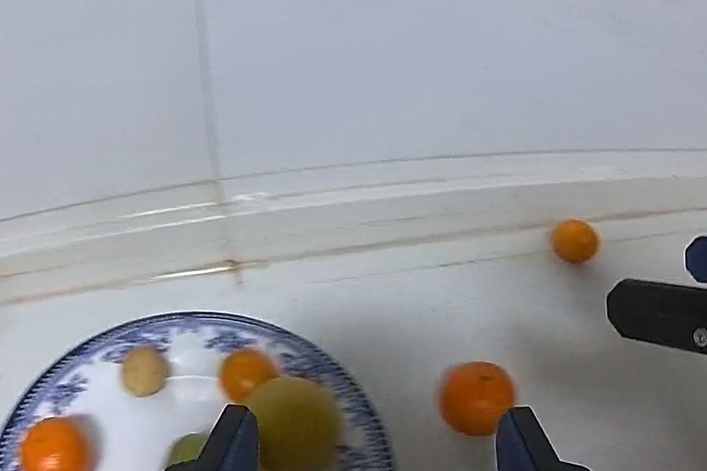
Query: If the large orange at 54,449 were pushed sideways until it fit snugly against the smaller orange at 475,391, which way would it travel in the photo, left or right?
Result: Right
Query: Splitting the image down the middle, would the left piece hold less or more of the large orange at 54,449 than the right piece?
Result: More
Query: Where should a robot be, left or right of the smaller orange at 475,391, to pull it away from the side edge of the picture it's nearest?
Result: Left
